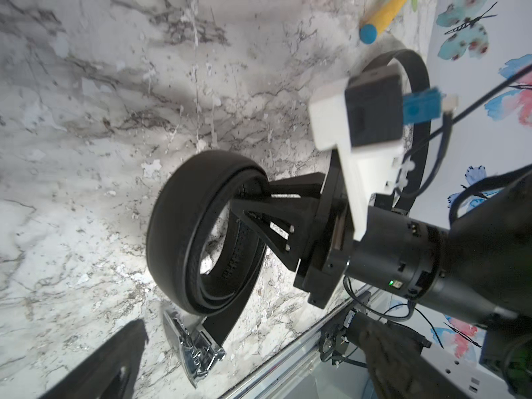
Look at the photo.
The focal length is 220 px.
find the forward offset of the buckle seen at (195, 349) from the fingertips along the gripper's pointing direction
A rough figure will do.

7 cm

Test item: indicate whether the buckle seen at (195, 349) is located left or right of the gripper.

left

